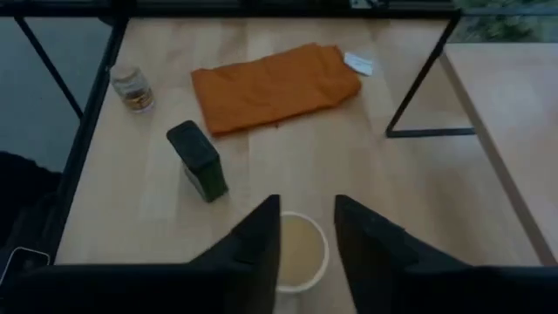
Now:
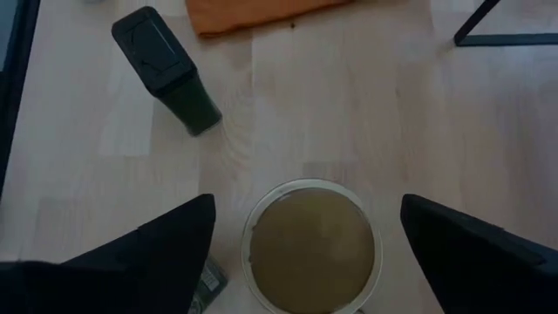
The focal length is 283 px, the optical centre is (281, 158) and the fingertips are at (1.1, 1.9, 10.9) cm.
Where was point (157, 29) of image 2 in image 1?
[195, 133]
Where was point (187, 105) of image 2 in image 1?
[210, 179]
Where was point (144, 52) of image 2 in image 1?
[187, 147]
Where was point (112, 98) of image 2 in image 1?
[148, 177]
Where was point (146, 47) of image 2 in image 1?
[189, 144]
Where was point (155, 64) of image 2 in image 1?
[193, 154]
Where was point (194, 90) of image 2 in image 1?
[216, 170]
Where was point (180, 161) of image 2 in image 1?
[198, 221]
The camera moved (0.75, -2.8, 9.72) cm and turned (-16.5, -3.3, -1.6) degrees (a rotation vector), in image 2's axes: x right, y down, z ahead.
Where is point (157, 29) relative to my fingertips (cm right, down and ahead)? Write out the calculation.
Same point in image 1: (195, 133)
Lens distortion: small
Without the rotation = (195, 133) rotated by (16.5, 3.3, 1.6) degrees = (209, 45)
Shift in x = 209 − 157 = 52 px
Pixels from centre = 209 − 281 = -72 px
Depth = (focal length × move right − pixels from centre × move ahead) / shift = (283 × 0.75 − (-72) × 9.72) / 52 = (212.25 − (-699.84)) / 52 = 912.09 / 52 = 17.5 cm
Right of the camera ≈ -7.8 cm
Down from the camera ≈ -8.1 cm
From the fingertips = (right, down, depth) − fingertips = (-7.8, -8.1, 17.5) − (1.1, 1.9, 10.9) = (-8.9, -10.0, 6.6) cm
Would the fingertips close on that exact spot? no
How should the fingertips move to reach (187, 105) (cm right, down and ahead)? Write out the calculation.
Same point in image 1: (210, 179)
Lens distortion: small
Without the rotation = (210, 179) rotated by (16.5, 3.3, 1.6) degrees = (226, 95)
Shift in x = 226 − 187 = 39 px
Pixels from centre = 226 − 281 = -55 px
Depth = (focal length × move right − pixels from centre × move ahead) / shift = (283 × 0.75 − (-55) × 9.72) / 39 = (212.25 − (-534.6)) / 39 = 746.85 / 39 = 19.2 cm
Right of the camera = (x − centre x) × depth / focal length = (187 − 281) × 19.2 / 283 = -6.4 cm
Down from the camera = (y − centre y) × depth / focal length = (105 − 158) × 19.2 / 283 = -3.6 cm
From the fingertips = (right, down, depth) − fingertips = (-6.4, -3.6, 19.2) − (1.1, 1.9, 10.9) = (-7.5, -5.5, 8.3) cm
Would the fingertips close on that exact spot? no
